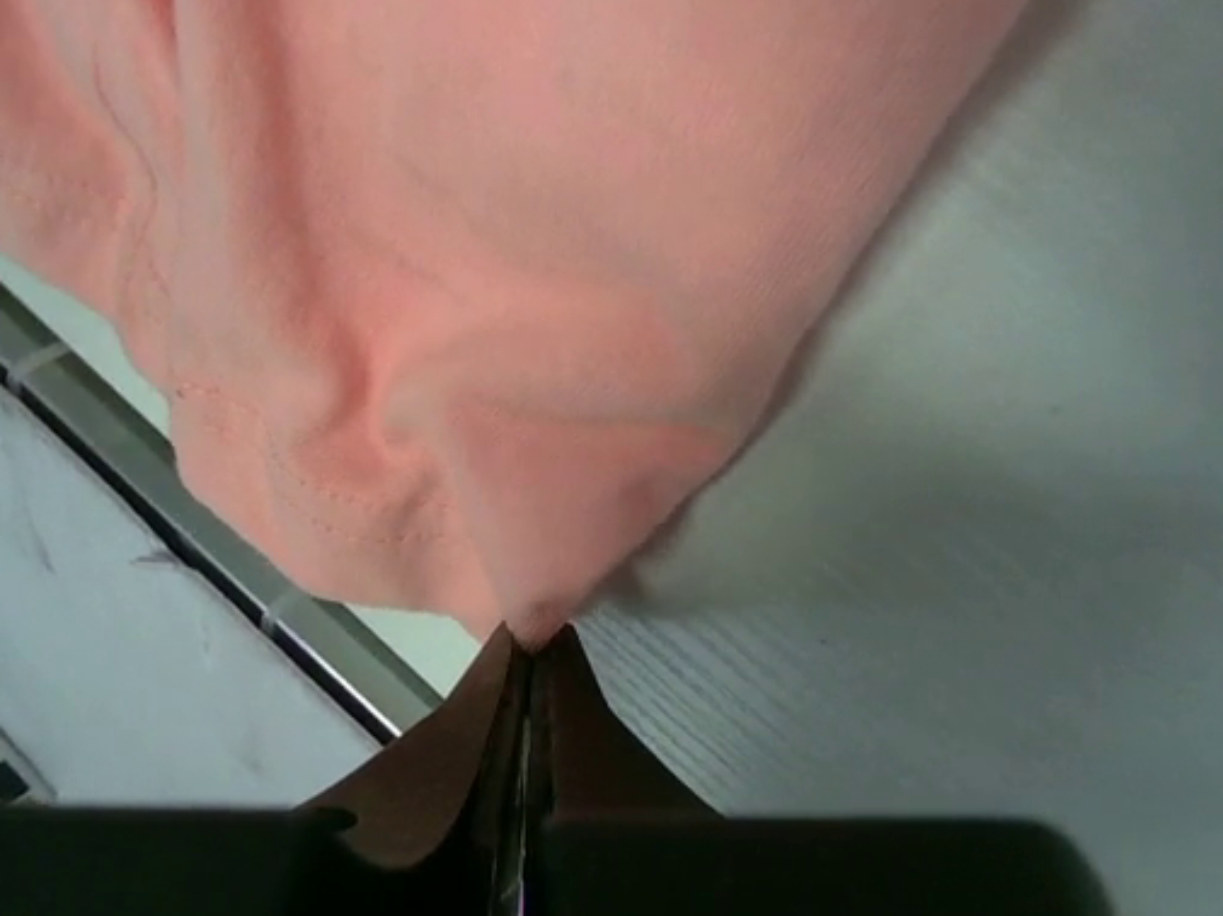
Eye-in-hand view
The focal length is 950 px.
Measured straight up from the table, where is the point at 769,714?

0.000 m

